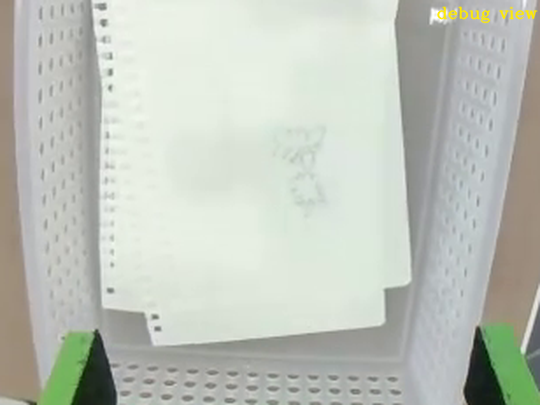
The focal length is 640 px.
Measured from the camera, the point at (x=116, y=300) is 36.5 centimeters away.
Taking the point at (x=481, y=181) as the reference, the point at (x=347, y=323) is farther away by 9.4 centimeters.
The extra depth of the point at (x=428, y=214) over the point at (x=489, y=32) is 7.4 centimeters.
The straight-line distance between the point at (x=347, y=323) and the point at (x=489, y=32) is 18.6 centimeters.
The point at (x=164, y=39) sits 31.7 centimeters from the camera.
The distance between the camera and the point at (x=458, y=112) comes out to 30.7 centimeters.
